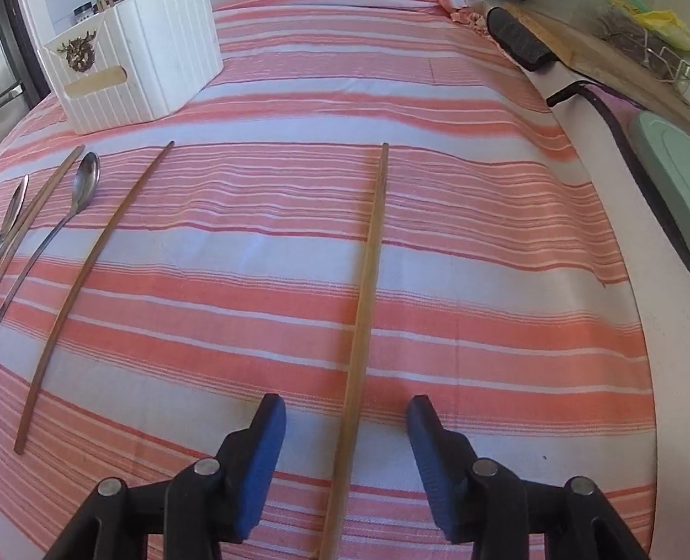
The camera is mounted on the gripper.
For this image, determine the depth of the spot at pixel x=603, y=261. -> 147 mm
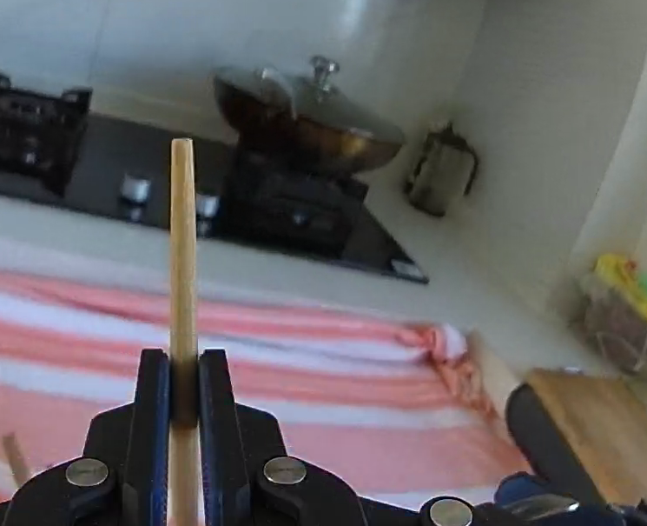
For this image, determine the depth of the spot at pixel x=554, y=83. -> 895 mm
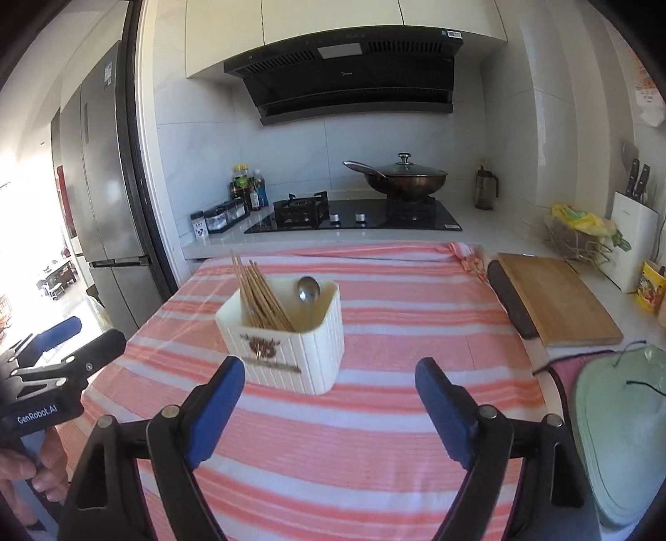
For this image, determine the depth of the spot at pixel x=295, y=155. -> 1140 mm
